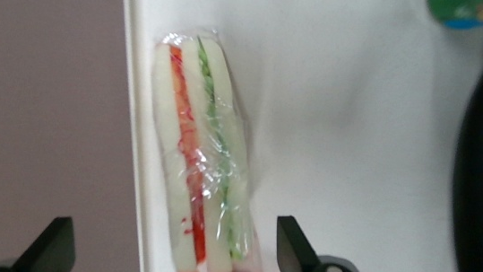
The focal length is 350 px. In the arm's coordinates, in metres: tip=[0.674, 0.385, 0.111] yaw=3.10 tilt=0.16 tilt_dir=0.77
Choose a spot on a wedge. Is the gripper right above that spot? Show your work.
Wedge: at (201, 155)
Where the gripper would land: (201, 146)
Offset right in the picture ≈ -0.001 m
Offset up in the picture ≈ -0.006 m
Picture right, in the arm's axes = (cos(yaw), sin(yaw)) = (cos(3.10), sin(3.10)) = (-0.999, 0.042)
Picture up, in the arm's axes = (-sin(yaw), cos(yaw)) = (-0.042, -0.999)
Move = offset right · picture right + offset up · picture up = -0.001 · (-0.999, 0.042) + (-0.006) · (-0.042, -0.999) = (0.001, 0.006) m
Target = tip + move = (0.674, 0.385) + (0.001, 0.006) = (0.675, 0.391) m
Length of the move = √(0.001² + 0.006²) = 0.006 m
Lined up (within 0.02 m)? 0.006 < 0.02, so yes
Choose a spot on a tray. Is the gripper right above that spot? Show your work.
Tray: at (340, 19)
Where the gripper would land: (201, 146)
Offset right in the picture ≈ 0.096 m
Offset up in the picture ≈ 0.084 m
Picture right, in the arm's axes = (cos(yaw), sin(yaw)) = (cos(3.10), sin(3.10)) = (-0.999, 0.042)
Picture up, in the arm's axes = (-sin(yaw), cos(yaw)) = (-0.042, -0.999)
Move = offset right · picture right + offset up · picture up = 0.096 · (-0.999, 0.042) + 0.084 · (-0.042, -0.999) = (-0.099, -0.080) m
Target = tip + move = (0.674, 0.385) + (-0.099, -0.080) = (0.575, 0.305) m
Length of the move = √((-0.099)² + (-0.080)²) = 0.127 m
Lined up (within 0.02 m)? 0.127 ≥ 0.02, so no
